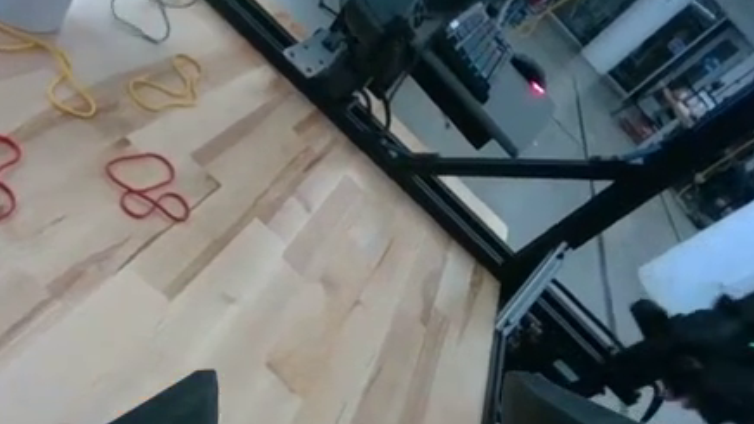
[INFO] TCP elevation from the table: 26.0 centimetres
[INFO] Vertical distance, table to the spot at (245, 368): 0.0 centimetres
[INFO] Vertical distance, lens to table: 33.3 centimetres
